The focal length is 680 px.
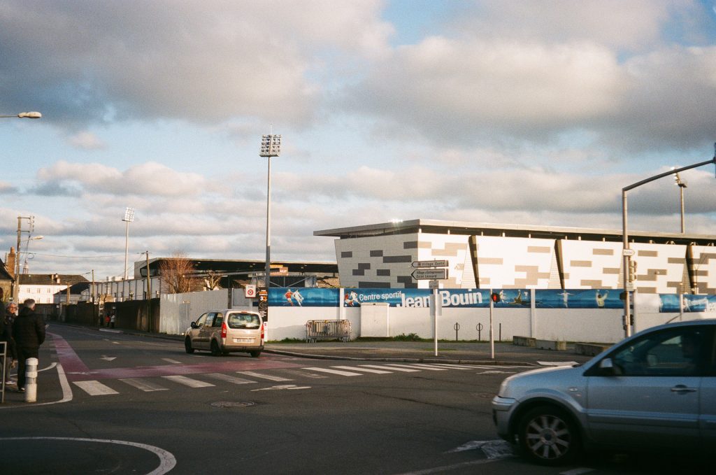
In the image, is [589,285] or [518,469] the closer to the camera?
[518,469]

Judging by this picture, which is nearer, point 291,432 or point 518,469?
point 518,469

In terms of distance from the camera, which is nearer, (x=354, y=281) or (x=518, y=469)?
(x=518, y=469)

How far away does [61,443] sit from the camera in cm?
869

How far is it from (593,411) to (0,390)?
12.6 meters

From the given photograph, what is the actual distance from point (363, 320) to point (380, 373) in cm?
2018

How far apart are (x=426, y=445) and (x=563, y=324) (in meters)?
32.5

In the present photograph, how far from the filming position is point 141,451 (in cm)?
827

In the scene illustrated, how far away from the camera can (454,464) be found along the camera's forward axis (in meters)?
7.48

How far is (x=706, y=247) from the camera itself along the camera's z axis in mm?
73562

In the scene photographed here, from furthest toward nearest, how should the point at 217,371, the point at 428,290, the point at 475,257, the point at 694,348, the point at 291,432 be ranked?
the point at 475,257 → the point at 428,290 → the point at 217,371 → the point at 291,432 → the point at 694,348

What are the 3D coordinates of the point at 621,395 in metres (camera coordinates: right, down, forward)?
(2.70, 1.62, 7.02)

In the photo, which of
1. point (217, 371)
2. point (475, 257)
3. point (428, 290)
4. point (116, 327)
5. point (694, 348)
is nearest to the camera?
point (694, 348)

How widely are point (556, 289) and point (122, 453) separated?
33594 millimetres

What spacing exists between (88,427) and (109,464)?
8.51 ft

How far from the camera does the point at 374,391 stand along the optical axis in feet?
47.1

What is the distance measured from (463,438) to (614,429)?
8.08ft

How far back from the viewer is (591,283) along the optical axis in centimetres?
6788

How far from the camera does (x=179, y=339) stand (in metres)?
45.3

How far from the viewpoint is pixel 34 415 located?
11.1 metres

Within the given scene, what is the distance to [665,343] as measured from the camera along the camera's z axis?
23.1 ft

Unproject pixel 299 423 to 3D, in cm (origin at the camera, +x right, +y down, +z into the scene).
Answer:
(-87, 277, 1022)

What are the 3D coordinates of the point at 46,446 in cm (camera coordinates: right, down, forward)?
(-386, 259, 848)
